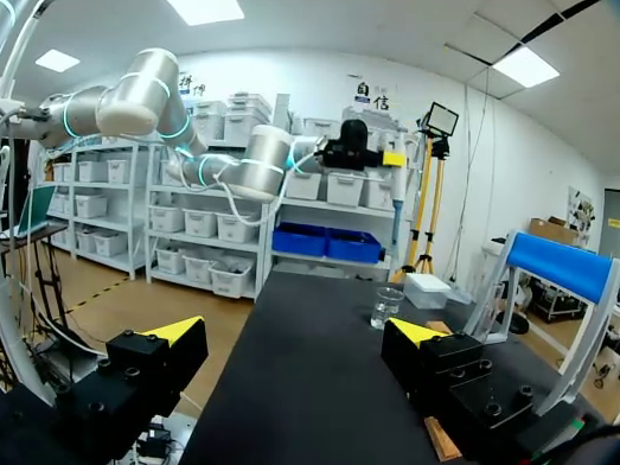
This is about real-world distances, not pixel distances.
Prompt: How far is it from the point at (267, 109) over to the point at (368, 324)?
Response: 2.07 m

Prompt: Range to the point at (470, 145)?
Response: 2.30 m

Prompt: Nearer to camera: the point at (458, 76), or the point at (368, 324)?
Response: the point at (368, 324)

Prompt: How far into the scene is the point at (267, 109), counting from the camera?
Response: 2.05 m

Prompt: depth of the point at (360, 27)
Response: 1.70 m

Prompt: Camera distance of the point at (345, 317)?
Response: 0.57 m

Prompt: Find the real distance, not the image one, between the point at (470, 145) and the point at (345, 317).
Response: 2.73 m

Prompt: depth from camera for the point at (277, 122)
Response: 1.83 m

